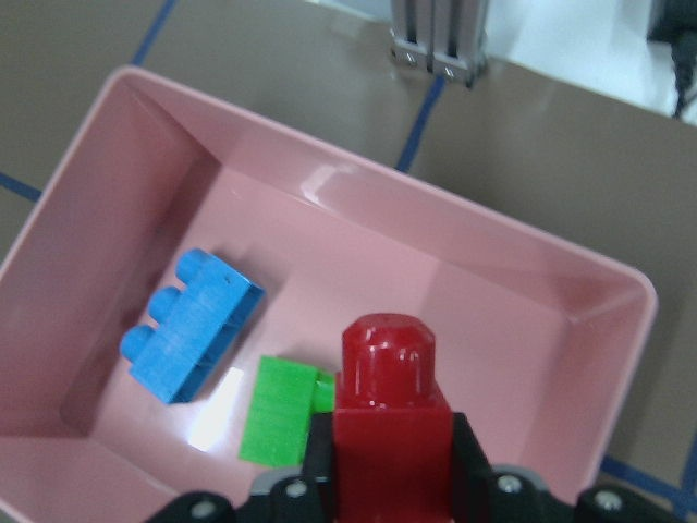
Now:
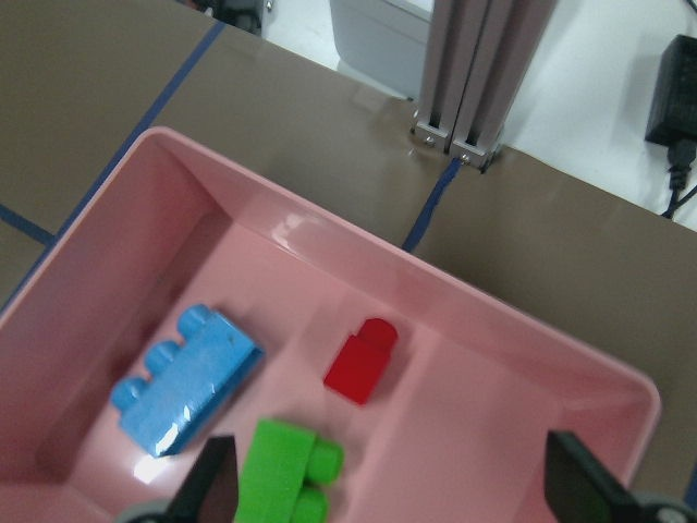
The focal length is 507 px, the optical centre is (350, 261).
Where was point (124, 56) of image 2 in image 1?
[96, 10]
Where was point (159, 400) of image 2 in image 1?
[165, 345]
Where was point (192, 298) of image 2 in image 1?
[189, 243]
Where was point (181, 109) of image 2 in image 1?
[158, 58]
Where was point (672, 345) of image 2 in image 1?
[679, 247]
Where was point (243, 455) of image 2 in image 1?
[249, 395]
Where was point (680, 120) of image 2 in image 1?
[681, 12]
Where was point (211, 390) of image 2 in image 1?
[214, 331]
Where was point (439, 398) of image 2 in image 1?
[441, 321]
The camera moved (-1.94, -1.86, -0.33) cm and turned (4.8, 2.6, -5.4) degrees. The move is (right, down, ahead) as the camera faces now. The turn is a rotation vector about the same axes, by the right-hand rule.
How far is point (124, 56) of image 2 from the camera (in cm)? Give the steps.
Same point in image 1: (96, 10)
Lens distortion: small
Corrected for the turn = (96, 10) rotated by (-4.8, -2.6, 5.4) degrees = (100, 33)
Disparity in x = 100 − 124 = -24 px
Pixels from centre = 100 − 350 = -250 px
Depth = (focal length × move right − pixels from centre × move ahead) / disparity = (507 × (-1.94) − (-250) × (-0.33)) / (-24) = (-983.58 − 82.5) / (-24) = -1066.08 / (-24) = 44.4 cm
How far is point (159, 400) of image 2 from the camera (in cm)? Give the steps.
Same point in image 1: (165, 345)
Lens distortion: small
Corrected for the turn = (165, 345) rotated by (-4.8, -2.6, 5.4) degrees = (126, 372)
Disparity in x = 126 − 159 = -33 px
Pixels from centre = 126 − 350 = -224 px
Depth = (focal length × move right − pixels from centre × move ahead) / disparity = (507 × (-1.94) − (-224) × (-0.33)) / (-33) = (-983.58 − 73.92) / (-33) = -1057.5 / (-33) = 32.0 cm
